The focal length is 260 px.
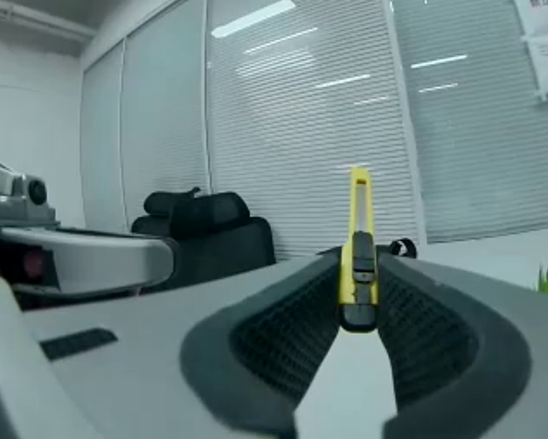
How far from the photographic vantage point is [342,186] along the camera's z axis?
1.053 metres

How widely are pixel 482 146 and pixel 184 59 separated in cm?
169.7

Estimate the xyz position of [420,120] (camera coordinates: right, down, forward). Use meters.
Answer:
(0.533, -0.347, 0.814)

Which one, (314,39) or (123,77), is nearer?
(314,39)

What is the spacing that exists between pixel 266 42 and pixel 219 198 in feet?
2.574

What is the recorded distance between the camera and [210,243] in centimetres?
124.1

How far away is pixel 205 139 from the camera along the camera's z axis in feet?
4.710

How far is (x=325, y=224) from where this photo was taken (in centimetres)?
114.3

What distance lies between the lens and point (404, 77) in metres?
0.799

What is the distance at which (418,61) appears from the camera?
2.461 feet

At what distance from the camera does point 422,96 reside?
78.3 cm

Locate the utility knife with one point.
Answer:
(358, 250)

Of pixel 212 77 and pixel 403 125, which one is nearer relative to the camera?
pixel 403 125

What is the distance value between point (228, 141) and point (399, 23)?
1.010 meters

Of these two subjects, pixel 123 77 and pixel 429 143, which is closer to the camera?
pixel 429 143

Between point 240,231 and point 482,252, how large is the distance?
3.242 feet

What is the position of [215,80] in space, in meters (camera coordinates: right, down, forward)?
(-0.356, -0.725, 1.341)

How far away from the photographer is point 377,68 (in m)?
0.844
